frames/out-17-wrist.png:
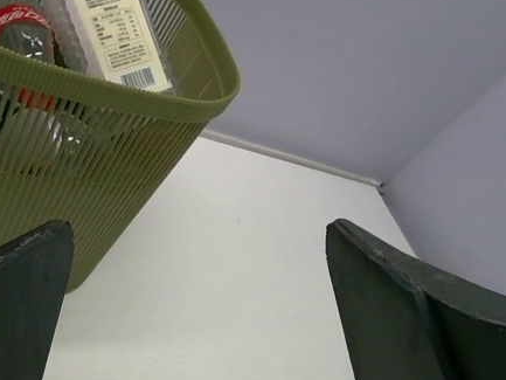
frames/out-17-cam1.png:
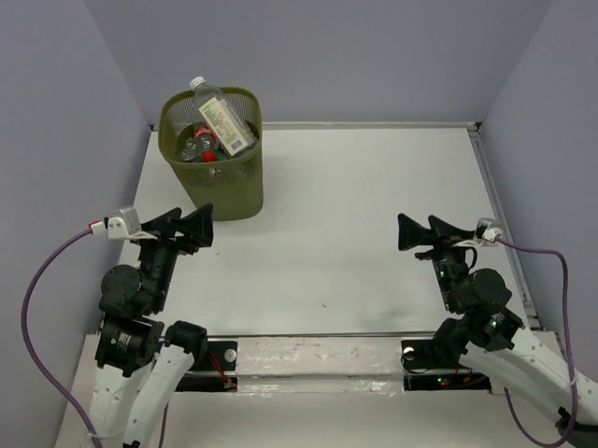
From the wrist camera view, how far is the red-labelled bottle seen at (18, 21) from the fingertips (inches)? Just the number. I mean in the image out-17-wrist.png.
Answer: 12.4
